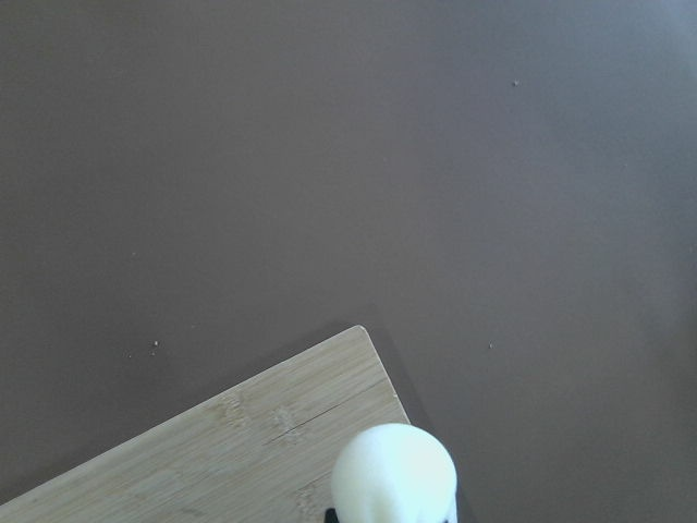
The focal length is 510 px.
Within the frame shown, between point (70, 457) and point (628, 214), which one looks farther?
point (628, 214)

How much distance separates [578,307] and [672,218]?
0.326 feet

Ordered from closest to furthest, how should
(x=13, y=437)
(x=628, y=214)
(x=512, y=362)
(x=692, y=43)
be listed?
1. (x=13, y=437)
2. (x=512, y=362)
3. (x=628, y=214)
4. (x=692, y=43)

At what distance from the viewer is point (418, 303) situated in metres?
0.318

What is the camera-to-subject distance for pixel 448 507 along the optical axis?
147 mm

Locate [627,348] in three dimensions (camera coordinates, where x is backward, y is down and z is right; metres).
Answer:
(-0.343, 0.057, 0.189)

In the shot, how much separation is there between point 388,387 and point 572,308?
0.140 meters

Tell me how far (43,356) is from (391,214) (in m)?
0.215

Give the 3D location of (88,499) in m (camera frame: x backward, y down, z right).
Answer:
(-0.260, 0.121, -0.134)

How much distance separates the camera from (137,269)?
0.288 m

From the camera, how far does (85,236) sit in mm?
285

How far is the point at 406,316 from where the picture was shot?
0.316 meters

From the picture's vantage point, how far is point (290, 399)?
282 millimetres

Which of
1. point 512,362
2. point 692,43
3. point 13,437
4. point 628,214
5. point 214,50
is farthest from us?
point 692,43

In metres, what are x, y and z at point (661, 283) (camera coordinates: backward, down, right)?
(-0.351, 0.013, 0.217)

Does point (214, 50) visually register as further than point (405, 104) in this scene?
No

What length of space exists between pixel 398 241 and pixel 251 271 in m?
0.093

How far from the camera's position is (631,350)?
1.126ft

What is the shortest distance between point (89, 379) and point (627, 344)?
1.109 feet

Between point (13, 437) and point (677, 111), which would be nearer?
point (13, 437)

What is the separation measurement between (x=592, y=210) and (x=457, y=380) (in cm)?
15.0

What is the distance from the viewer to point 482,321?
325 mm

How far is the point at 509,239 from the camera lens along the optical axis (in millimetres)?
333
